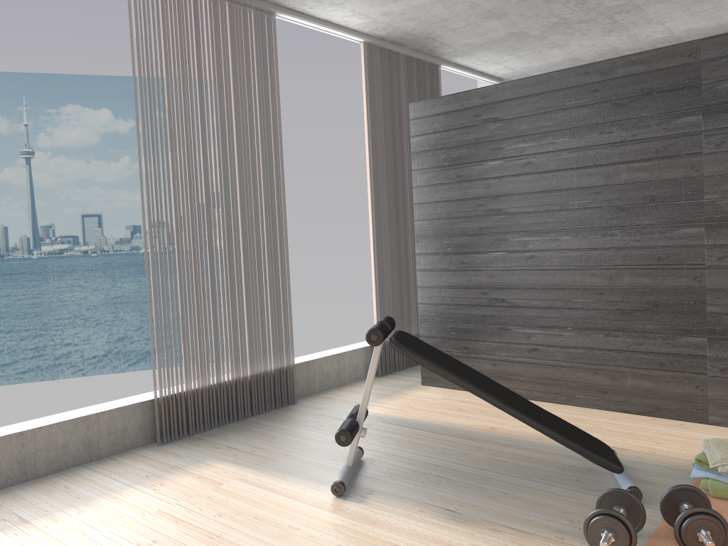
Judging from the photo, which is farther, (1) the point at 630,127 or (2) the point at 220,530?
(1) the point at 630,127

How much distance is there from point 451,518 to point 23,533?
5.76 ft

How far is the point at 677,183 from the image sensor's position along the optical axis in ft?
11.7

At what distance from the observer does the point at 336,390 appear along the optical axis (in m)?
4.81

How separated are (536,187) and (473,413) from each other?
1.52 metres

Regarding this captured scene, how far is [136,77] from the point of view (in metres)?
31.3

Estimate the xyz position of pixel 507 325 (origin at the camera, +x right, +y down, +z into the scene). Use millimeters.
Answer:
(991, 360, 4339)

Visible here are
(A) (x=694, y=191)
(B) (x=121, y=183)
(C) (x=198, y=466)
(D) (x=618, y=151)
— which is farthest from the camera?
(B) (x=121, y=183)

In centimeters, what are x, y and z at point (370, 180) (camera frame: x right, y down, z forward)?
(5, -75, 512)

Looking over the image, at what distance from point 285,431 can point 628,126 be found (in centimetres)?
274

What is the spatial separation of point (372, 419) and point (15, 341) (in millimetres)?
30906

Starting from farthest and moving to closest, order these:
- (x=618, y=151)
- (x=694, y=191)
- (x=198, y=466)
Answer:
(x=618, y=151) > (x=694, y=191) > (x=198, y=466)

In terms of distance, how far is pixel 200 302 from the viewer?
3.88 metres

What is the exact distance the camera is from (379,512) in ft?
8.61

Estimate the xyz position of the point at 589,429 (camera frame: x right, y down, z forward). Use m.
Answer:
(1.28, 0.89, 3.59)

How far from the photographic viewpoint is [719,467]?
2.59 meters

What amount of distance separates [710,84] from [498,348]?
206cm

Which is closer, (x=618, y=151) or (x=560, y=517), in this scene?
(x=560, y=517)

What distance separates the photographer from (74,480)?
318cm

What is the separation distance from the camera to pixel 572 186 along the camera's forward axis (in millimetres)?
3968

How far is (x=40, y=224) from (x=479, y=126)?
30.5m

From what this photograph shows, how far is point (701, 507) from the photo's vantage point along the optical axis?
6.97 feet
